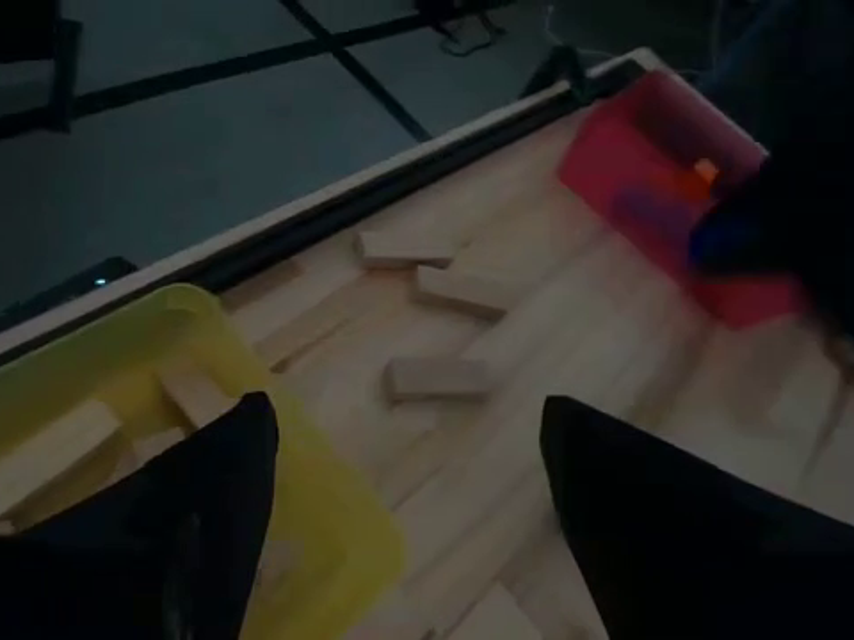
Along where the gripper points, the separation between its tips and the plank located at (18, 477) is 13.9 centimeters.
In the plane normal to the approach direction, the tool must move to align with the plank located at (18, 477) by 17.9 centimeters left and 10.9 centimeters down.
